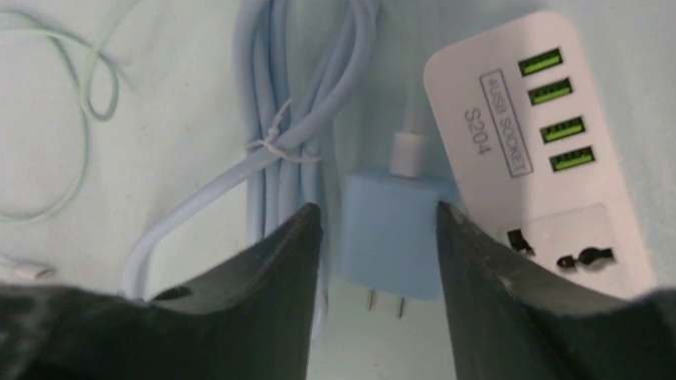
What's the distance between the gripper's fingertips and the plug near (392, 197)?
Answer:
0.7 centimetres
